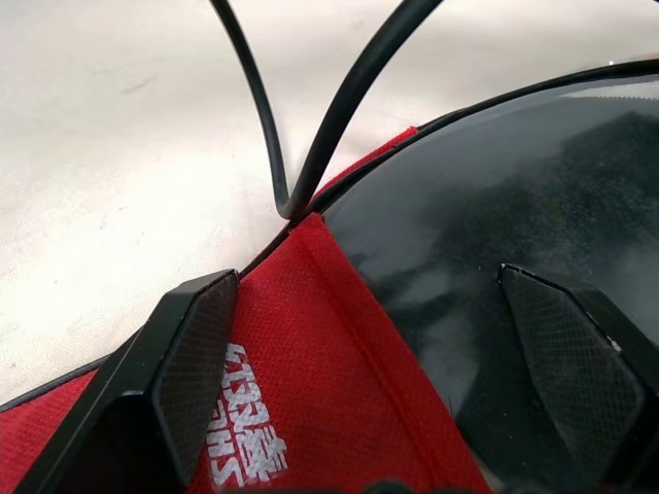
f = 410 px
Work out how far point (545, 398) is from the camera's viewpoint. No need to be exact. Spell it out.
Eight centimetres
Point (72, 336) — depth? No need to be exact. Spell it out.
Twelve centimetres
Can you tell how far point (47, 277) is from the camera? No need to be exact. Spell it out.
Thirteen centimetres
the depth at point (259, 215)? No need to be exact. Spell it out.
Fourteen centimetres
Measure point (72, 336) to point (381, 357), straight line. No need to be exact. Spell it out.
Nine centimetres
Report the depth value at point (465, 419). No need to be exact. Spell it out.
Nine centimetres
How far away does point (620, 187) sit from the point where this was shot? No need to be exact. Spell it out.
Twelve centimetres
